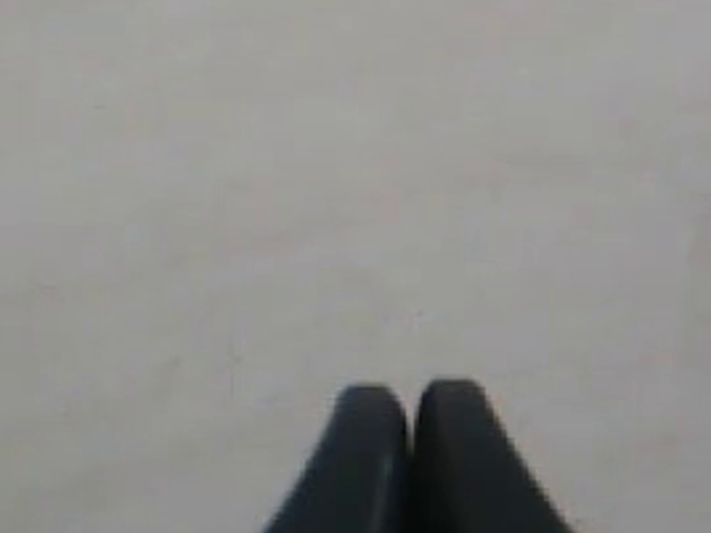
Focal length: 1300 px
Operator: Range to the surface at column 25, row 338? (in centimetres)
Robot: 54.7
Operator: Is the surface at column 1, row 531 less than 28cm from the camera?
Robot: nope
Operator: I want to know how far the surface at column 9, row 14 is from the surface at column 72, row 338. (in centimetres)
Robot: 20.5
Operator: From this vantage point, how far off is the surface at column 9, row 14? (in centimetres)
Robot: 66.0
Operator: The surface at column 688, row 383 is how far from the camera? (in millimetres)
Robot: 465
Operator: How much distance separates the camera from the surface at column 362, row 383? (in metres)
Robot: 0.513
